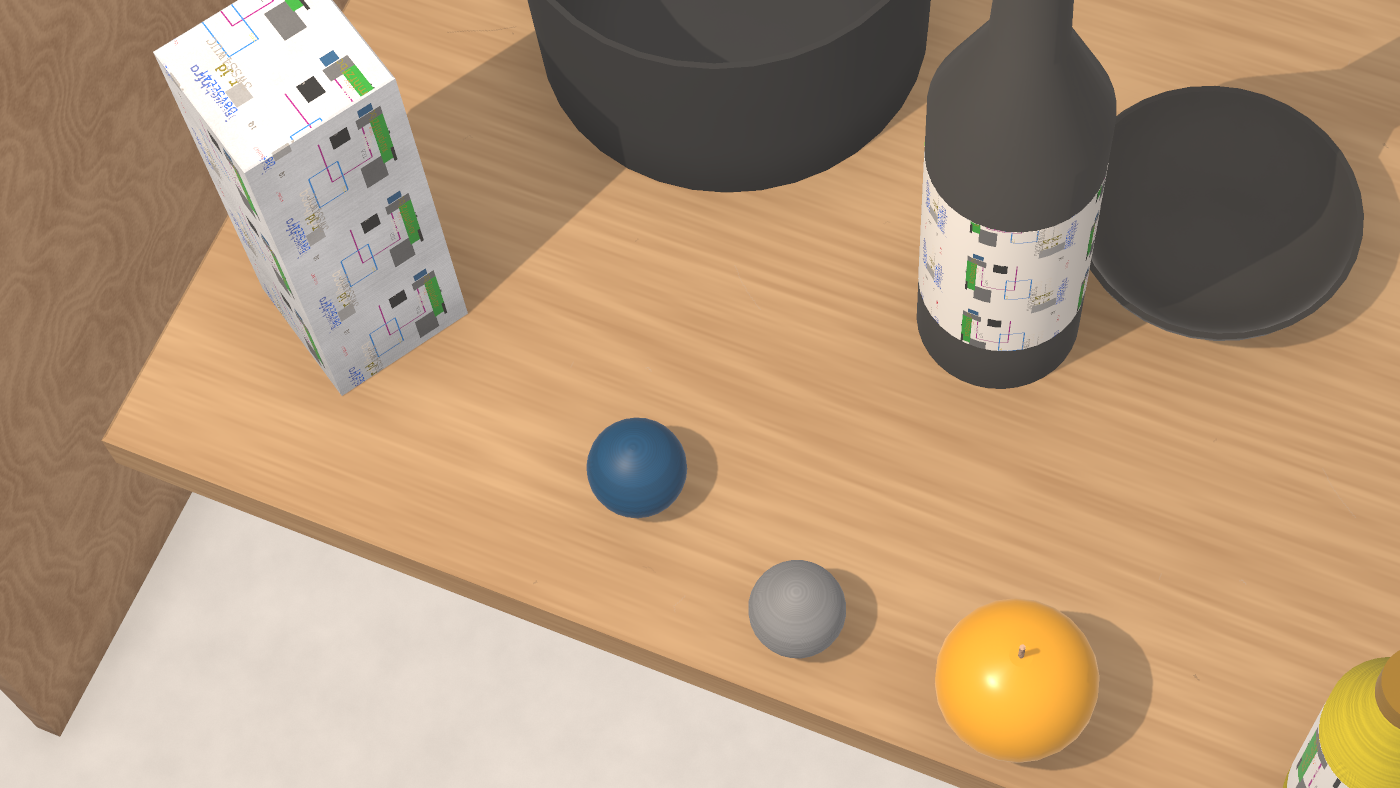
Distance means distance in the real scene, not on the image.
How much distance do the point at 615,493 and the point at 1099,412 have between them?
227 mm

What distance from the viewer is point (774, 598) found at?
3.539 feet

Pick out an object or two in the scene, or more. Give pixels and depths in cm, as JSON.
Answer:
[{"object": "bowl", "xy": [1224, 214], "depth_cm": 118.7}, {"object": "box", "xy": [318, 179], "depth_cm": 102.5}]

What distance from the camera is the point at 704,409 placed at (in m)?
1.163

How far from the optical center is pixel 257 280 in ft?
3.956

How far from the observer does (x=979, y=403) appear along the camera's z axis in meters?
1.157

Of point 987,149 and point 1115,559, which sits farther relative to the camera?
point 1115,559

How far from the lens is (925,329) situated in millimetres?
1155

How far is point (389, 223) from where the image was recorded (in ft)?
3.559

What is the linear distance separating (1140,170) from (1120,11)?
3.83 inches

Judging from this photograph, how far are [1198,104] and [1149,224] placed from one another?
6.1 centimetres

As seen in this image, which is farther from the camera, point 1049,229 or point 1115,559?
point 1115,559

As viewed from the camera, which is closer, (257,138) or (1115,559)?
(257,138)

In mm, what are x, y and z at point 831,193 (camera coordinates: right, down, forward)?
(63, -97, 1208)

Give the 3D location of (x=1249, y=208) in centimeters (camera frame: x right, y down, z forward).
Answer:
(26.0, -8.8, 118.7)

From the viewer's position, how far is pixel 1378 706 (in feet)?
3.067

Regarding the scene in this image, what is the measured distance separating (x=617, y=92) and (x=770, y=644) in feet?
0.868

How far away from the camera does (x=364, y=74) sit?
1.004m
